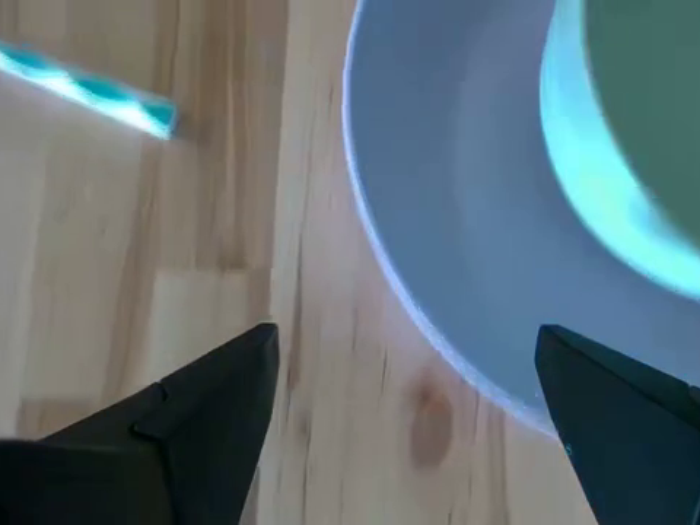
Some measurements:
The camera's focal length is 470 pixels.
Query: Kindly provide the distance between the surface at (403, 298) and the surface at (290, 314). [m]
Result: 0.044 meters
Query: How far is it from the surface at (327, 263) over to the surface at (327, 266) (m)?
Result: 0.001 meters
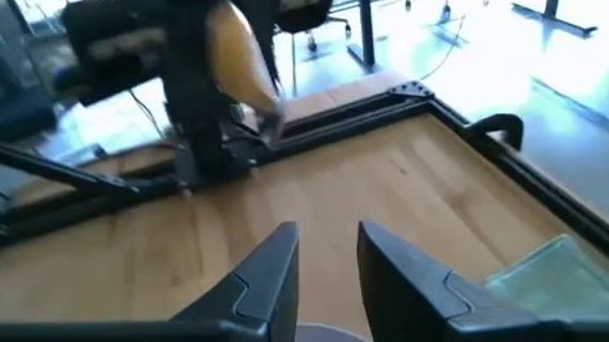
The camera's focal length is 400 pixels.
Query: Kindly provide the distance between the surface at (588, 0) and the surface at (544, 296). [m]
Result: 3.932 meters
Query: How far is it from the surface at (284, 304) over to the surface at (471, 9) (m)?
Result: 4.320 meters
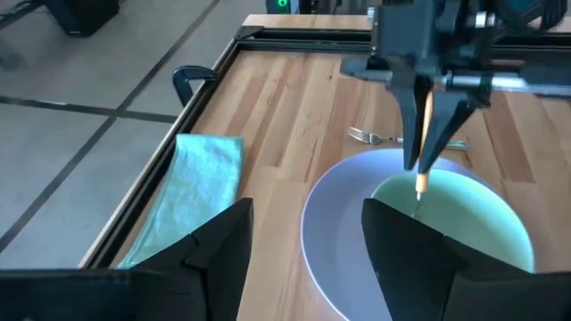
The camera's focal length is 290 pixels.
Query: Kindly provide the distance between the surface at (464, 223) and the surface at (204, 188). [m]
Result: 0.347 meters
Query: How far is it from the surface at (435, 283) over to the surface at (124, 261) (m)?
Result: 0.399 meters
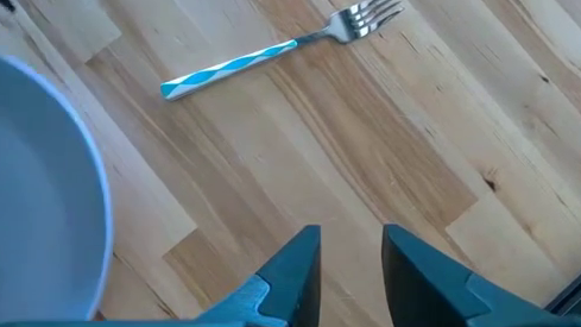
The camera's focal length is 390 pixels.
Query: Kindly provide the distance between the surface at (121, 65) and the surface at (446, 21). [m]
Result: 0.252 meters
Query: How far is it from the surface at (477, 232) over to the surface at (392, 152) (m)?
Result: 0.087 meters
